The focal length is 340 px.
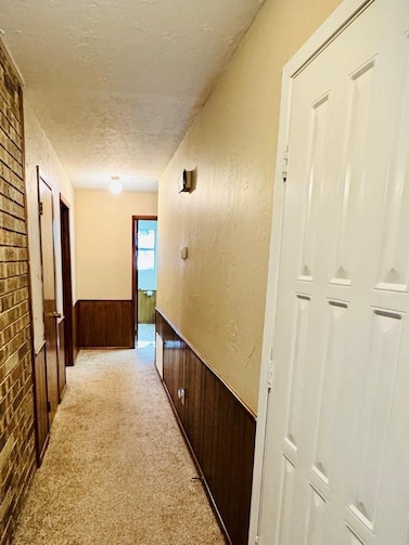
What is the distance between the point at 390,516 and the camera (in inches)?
28.5

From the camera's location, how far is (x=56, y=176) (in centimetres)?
353

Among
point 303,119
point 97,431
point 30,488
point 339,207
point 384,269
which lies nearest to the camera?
point 384,269

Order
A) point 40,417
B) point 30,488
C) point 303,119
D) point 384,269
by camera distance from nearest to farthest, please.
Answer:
point 384,269
point 303,119
point 30,488
point 40,417

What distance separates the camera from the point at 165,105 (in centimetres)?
249

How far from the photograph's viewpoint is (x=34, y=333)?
2.15 m

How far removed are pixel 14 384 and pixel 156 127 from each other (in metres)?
2.20

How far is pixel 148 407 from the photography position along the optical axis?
10.6 feet

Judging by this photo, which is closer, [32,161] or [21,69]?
[21,69]

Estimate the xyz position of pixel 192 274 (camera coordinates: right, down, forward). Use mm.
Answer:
(-115, 58, 2658)

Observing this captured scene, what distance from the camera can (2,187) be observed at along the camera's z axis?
5.46 feet

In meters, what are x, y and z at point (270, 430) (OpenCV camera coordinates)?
(0.24, 0.61, 1.25)

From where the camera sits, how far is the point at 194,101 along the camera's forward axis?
244cm

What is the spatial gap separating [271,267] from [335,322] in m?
0.39

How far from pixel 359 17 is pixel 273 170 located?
0.47m

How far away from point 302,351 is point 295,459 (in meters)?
0.36

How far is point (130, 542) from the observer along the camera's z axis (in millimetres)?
1533

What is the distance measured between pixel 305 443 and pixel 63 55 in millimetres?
2086

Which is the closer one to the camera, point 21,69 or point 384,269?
point 384,269

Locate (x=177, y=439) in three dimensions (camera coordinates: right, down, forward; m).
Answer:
(-0.23, 1.44, 2.66)

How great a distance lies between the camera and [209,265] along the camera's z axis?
7.19 ft

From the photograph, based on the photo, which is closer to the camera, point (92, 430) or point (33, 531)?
point (33, 531)

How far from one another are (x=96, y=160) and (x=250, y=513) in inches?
140
